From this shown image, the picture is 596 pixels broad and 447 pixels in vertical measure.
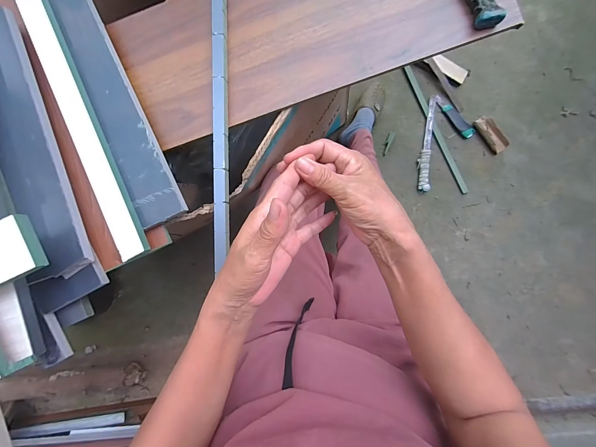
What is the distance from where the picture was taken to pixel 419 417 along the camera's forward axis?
1.039ft

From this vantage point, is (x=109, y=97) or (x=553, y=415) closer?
(x=109, y=97)

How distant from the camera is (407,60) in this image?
40.3 cm

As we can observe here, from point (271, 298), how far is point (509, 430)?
28.1 cm

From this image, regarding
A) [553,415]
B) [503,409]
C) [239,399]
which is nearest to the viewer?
[503,409]

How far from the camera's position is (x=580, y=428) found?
90.2 cm

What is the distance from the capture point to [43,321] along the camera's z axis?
0.407m

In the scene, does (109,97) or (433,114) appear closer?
(109,97)

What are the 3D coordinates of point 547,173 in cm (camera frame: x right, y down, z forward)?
(80.9, -16.2, 94.7)

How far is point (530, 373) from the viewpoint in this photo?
936 millimetres

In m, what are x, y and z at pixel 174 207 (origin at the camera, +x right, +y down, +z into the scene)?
(-0.172, -0.022, 0.408)

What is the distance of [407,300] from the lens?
0.285 metres

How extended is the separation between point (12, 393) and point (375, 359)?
1192 millimetres

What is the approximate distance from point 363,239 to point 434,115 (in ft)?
2.867

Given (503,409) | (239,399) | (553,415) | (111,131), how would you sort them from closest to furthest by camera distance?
(503,409), (239,399), (111,131), (553,415)

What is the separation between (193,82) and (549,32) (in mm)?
1198

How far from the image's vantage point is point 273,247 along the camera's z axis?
8.88 inches

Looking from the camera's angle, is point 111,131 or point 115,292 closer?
point 111,131

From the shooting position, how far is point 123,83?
41.0 cm

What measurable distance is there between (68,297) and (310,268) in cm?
35.5

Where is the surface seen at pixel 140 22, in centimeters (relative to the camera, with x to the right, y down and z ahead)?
(-24.1, -30.8, 44.8)

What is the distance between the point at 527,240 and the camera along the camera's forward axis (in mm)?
950

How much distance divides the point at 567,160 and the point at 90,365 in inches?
66.41
